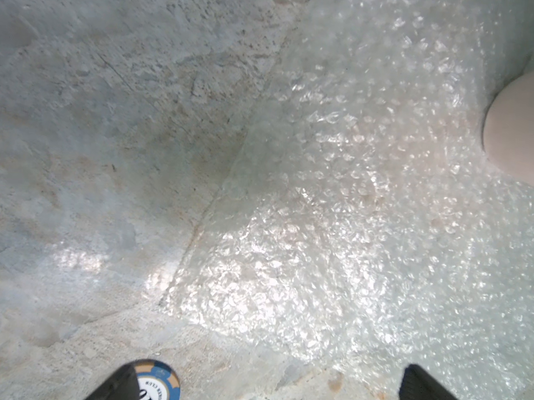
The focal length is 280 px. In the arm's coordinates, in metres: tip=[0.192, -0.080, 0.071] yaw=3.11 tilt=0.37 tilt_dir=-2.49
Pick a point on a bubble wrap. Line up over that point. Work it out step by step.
Bubble wrap: at (373, 256)
Going straight down, the gripper lands at: (235, 284)
Offset right in the image ≈ 0.087 m
Offset up in the image ≈ 0.007 m
Image right, in the arm's axes = (cos(yaw), sin(yaw)) = (cos(3.11), sin(3.11)) = (-1.000, 0.032)
Image up, in the arm's axes = (-sin(yaw), cos(yaw)) = (-0.032, -1.000)
Move = offset right × image right + offset up × image up = 0.087 × (-1.000, 0.032) + 0.007 × (-0.032, -1.000) = (-0.087, -0.004) m
New position = tip + move = (0.192, -0.080) + (-0.087, -0.004) = (0.105, -0.084) m
Distance to move = √((-0.087)² + (-0.004)²) = 0.087 m
Already lined up (within 0.02 m)? 0.087 ≥ 0.02, so no
